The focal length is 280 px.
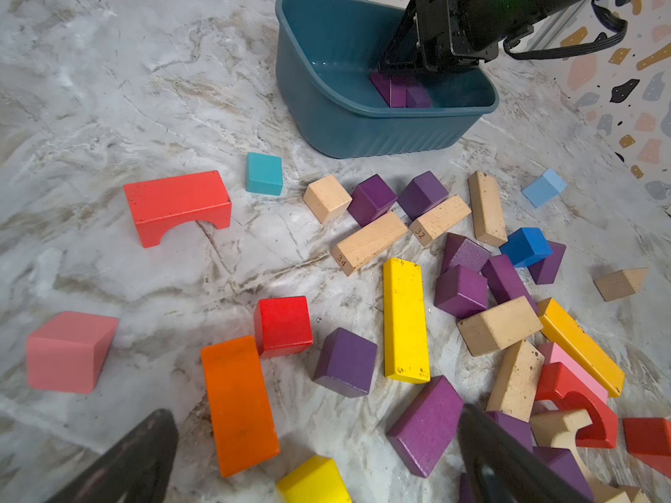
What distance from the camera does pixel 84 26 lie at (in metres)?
0.242

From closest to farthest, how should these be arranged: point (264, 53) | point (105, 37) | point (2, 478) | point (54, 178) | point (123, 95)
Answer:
point (2, 478)
point (54, 178)
point (123, 95)
point (105, 37)
point (264, 53)

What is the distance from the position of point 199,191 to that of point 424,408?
0.663ft

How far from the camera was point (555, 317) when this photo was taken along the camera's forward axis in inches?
10.93

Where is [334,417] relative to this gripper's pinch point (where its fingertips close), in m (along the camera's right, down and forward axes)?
(0.004, 0.048, 0.086)

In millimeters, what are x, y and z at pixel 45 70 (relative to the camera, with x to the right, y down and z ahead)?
(-227, -132, 209)

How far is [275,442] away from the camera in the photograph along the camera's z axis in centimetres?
13.8

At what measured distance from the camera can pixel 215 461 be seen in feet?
0.485

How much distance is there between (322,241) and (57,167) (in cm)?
19.0

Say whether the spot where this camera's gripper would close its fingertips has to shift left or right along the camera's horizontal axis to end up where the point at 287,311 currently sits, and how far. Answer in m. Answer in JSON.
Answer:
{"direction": "left", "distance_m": 0.025}

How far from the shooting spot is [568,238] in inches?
14.89

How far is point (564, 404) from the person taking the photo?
0.236 metres

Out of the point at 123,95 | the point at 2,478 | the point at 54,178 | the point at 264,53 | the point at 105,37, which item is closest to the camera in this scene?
the point at 2,478

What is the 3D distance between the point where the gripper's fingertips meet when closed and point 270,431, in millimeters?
62

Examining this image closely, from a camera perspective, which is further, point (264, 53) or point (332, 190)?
point (264, 53)

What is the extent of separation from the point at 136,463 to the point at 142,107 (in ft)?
0.827

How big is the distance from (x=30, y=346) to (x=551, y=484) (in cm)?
20.5

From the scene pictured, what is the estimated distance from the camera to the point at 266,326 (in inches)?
6.47

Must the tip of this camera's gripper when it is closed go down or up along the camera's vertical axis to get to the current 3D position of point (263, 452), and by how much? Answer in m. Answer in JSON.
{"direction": "down", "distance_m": 0.040}

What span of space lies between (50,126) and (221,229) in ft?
0.453

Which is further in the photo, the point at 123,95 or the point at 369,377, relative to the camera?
the point at 123,95

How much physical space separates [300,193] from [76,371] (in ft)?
0.605

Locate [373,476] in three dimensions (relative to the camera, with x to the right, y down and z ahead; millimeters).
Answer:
(23, 130, 173)

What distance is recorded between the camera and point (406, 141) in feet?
0.995

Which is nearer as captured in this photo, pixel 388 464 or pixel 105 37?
pixel 388 464

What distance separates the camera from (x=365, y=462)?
0.574ft

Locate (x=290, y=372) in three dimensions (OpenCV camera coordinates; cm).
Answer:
(-3.0, 7.5, 18.2)
